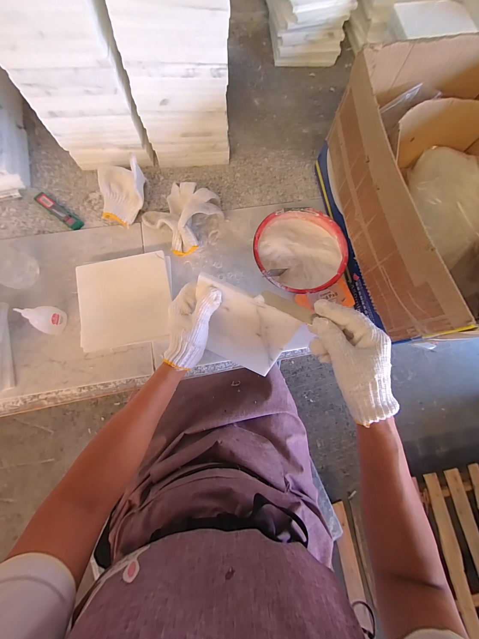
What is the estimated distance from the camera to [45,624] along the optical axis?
0.18 metres

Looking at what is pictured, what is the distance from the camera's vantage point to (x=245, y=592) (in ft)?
0.61

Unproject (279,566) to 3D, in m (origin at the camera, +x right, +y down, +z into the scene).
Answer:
(0.034, 0.210, 0.206)

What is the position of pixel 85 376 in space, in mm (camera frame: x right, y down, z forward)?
(-270, 100, 423)

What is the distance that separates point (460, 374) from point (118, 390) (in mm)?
1609

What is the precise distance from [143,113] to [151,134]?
40 mm

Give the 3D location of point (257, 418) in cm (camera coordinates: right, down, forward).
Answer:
(3.6, 20.2, 49.6)

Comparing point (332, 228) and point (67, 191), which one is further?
point (67, 191)

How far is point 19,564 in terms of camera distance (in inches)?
7.88

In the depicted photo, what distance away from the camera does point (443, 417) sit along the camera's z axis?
115.1 centimetres

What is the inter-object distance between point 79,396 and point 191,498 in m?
0.26

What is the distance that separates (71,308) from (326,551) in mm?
599

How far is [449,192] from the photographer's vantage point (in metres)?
0.43

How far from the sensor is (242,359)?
42.3 centimetres

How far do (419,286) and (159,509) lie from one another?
0.47 metres

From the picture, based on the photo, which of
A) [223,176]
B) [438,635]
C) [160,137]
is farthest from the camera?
[223,176]

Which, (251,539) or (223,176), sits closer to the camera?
(251,539)

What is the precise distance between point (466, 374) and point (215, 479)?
1.50 metres

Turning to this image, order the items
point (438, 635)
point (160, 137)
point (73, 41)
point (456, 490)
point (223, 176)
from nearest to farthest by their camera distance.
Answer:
point (438, 635), point (73, 41), point (160, 137), point (223, 176), point (456, 490)

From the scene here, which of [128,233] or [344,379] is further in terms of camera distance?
[128,233]

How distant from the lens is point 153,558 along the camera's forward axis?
224 mm

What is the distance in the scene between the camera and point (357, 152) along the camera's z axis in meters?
0.36

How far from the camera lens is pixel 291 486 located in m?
0.44
